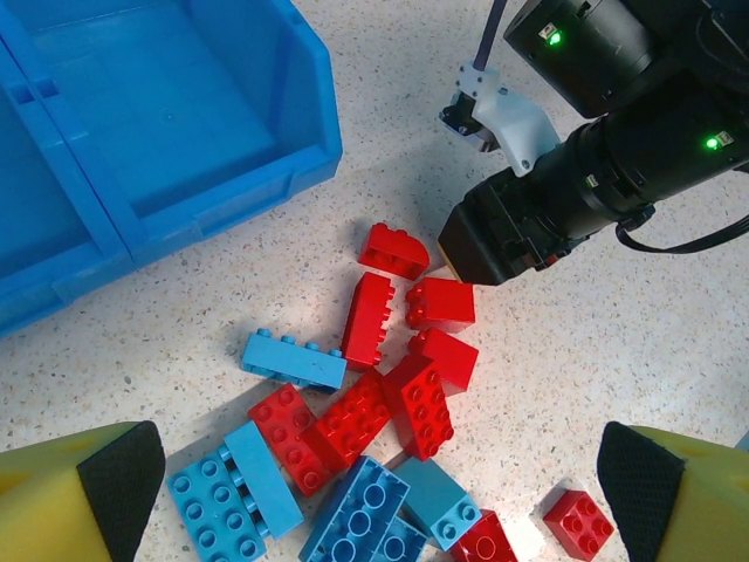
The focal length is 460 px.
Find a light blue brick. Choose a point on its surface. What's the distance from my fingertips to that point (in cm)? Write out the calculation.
Where the fingertips would meet: pixel (380, 447), depth ≈ 9.3 cm
Light blue brick: pixel (246, 447), depth ≈ 25.9 cm
Forward = object depth − fingertip depth = 25.9 − 9.3 = 16.6 cm
Right of the fingertips ≈ -7.4 cm
Down from the fingertips ≈ 6.1 cm
Distance = √(forward² + right² + down²) = √(16.6² + (-7.4)² + 6.1²) = 19.2 cm
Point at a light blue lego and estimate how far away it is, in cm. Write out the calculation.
Pixel: (352, 523)
Edge pixels: (324, 503), (385, 534)
Size in pixels = √((385 − 324)² + (534 − 503)²) = 68 px
Real size ≈ 3.8 cm
Distance from the camera = focal length × real size / size in pixels = 460 × 3.8 / 68 = 25.7 cm
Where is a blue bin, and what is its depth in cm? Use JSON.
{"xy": [191, 108], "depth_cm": 36.1}
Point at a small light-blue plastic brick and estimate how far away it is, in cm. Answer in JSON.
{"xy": [225, 535], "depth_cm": 25.0}
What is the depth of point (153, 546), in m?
0.26
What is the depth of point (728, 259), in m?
0.47
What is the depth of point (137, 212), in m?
0.32
